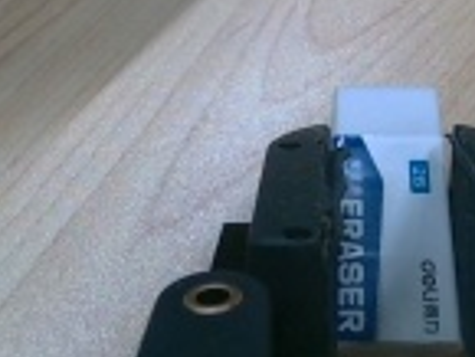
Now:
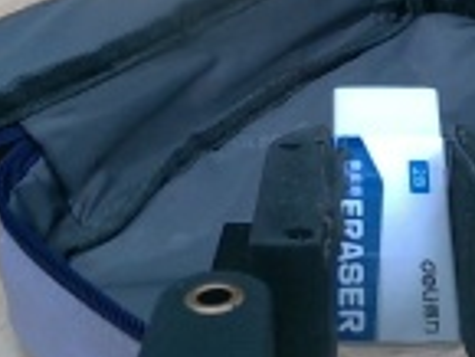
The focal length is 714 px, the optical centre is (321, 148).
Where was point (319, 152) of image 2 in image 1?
on the gripper
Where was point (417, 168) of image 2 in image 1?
moved
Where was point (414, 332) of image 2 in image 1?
moved
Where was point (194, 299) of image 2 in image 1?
on the gripper
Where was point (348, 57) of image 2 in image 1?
out of view
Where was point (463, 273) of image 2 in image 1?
on the gripper
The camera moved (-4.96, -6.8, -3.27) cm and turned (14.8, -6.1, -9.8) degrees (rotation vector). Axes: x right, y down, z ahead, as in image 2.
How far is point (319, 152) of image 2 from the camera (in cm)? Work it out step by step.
Match in image 1: it moves with the camera, so can't triangulate
Estimated depth ≈ 9.8 cm
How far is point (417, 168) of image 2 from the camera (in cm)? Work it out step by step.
Match in image 1: it moved, so can't triangulate
Estimated depth ≈ 11.1 cm
